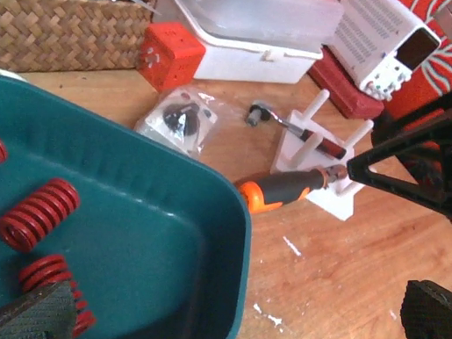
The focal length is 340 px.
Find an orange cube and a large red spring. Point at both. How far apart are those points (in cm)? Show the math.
Orange cube: at (171, 54), depth ≈ 39.4 cm
Large red spring: at (46, 207), depth ≈ 24.0 cm
Gap across the image ≈ 17.4 cm
Depth gap = 39.4 - 24.0 = 15.4 cm
Total distance = sqrt(gap across the image^2 + depth gap^2) = sqrt(17.4^2 + 15.4^2) = 23.2 cm
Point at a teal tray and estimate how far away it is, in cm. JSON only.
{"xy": [154, 245], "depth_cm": 29.2}
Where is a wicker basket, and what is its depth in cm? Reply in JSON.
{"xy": [19, 32], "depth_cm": 30.0}
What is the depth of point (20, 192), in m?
0.27
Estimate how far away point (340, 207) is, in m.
0.44
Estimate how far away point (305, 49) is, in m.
0.55
